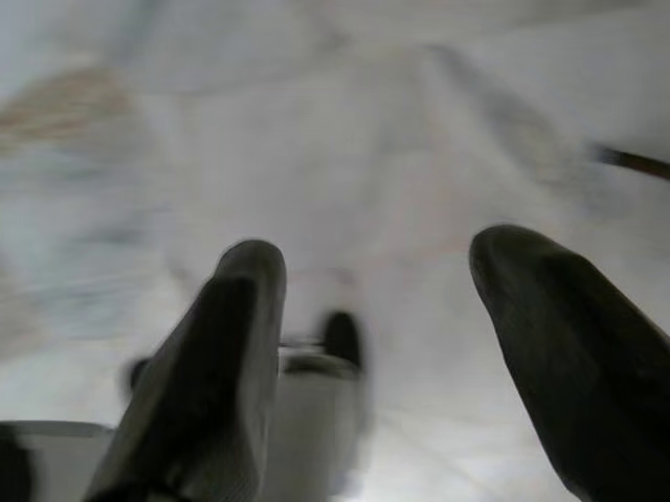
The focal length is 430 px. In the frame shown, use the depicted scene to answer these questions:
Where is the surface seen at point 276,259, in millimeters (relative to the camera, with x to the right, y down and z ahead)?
(-14, 3, 98)

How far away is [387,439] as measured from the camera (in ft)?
2.033

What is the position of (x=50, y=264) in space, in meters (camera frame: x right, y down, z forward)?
(-0.487, 0.029, 0.718)

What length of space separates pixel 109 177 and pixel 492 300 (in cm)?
78.5

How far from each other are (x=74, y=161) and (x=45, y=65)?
18.9cm

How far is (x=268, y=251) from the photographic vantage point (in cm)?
9.7

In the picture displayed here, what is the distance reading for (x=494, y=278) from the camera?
8.9cm

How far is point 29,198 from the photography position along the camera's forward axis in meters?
0.744

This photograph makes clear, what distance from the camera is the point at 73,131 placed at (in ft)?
2.461

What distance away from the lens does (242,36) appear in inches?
29.96

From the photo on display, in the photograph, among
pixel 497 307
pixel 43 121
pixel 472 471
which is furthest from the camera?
pixel 43 121

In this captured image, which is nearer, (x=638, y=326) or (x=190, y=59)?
(x=638, y=326)

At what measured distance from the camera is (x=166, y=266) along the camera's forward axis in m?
0.676

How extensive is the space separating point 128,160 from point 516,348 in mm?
784

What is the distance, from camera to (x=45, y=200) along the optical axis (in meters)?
0.741

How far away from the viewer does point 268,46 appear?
0.758 m

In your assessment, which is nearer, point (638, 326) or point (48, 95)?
point (638, 326)

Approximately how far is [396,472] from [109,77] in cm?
81.6

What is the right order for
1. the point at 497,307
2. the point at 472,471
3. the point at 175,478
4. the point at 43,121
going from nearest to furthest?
1. the point at 175,478
2. the point at 497,307
3. the point at 472,471
4. the point at 43,121

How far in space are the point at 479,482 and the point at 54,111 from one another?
0.934 metres

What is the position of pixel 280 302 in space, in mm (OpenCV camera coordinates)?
(-12, 12, 94)

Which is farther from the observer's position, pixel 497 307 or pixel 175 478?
pixel 497 307

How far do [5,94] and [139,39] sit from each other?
261 millimetres
